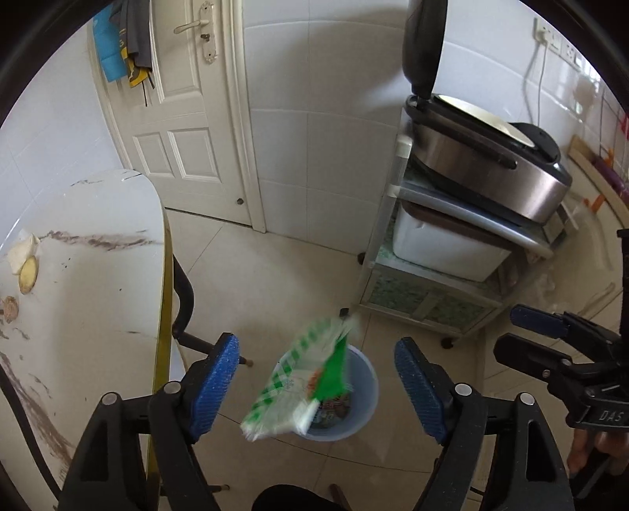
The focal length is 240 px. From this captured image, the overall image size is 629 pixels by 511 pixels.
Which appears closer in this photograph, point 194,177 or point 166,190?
point 194,177

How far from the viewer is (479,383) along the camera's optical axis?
27.46 inches

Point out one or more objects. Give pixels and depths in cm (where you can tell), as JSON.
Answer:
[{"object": "shelf rack", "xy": [440, 275], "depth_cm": 58.5}, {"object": "potato slice", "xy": [28, 275]}, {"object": "blue bin", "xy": [363, 409]}]

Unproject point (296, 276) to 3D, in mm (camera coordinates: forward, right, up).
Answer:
(1007, -79, -8)

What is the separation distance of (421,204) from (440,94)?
0.780ft

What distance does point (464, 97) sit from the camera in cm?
41.3

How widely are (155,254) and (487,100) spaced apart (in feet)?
2.41

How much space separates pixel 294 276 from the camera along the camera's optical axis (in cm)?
100.3

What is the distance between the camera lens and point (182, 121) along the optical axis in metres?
0.75

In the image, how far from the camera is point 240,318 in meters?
0.89

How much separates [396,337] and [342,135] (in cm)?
71.0

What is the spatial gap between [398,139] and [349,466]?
0.85 m

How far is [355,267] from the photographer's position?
103.9 cm

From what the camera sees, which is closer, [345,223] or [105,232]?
[105,232]

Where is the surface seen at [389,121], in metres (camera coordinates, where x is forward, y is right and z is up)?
(0.561, 0.203, 0.419)

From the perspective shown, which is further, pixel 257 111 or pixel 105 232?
pixel 257 111

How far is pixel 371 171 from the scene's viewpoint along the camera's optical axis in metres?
0.72

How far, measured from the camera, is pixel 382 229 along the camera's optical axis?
498 mm
